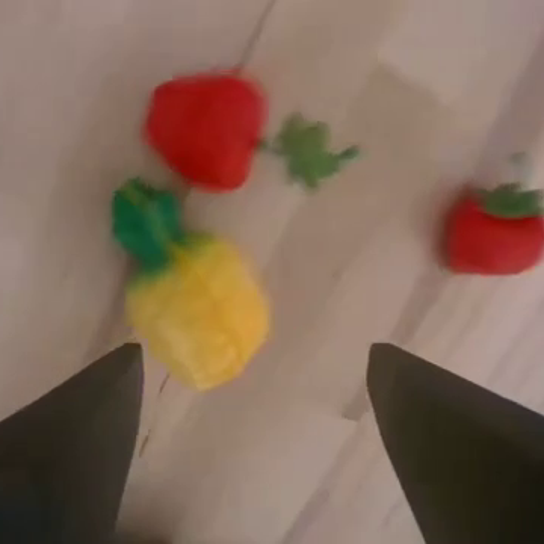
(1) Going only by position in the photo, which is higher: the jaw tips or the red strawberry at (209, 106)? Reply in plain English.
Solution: The red strawberry at (209, 106) is higher in the photo.
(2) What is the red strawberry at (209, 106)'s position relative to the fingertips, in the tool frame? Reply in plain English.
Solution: 13 mm to the left, 51 mm up and 74 mm forward to reach the red strawberry at (209, 106).
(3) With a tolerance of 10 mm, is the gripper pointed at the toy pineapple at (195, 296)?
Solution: no
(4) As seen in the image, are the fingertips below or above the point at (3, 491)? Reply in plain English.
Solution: The fingertips appear above the point at (3, 491) in the image.
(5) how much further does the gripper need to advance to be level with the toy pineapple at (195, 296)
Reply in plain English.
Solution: Still 58 mm.
